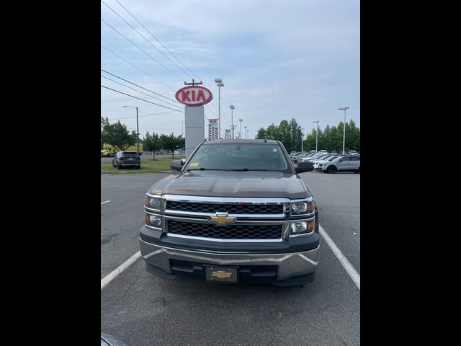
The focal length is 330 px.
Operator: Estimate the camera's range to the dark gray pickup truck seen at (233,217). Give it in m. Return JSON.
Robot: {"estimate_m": 3.57}
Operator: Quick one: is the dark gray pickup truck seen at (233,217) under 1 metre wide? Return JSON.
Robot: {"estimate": false}
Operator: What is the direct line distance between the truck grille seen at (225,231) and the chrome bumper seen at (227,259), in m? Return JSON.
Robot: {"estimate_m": 0.31}
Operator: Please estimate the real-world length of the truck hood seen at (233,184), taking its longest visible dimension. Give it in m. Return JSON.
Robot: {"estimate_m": 1.83}
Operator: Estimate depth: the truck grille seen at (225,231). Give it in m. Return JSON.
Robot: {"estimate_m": 3.64}
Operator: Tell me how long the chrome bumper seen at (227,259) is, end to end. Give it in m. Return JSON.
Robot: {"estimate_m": 1.89}
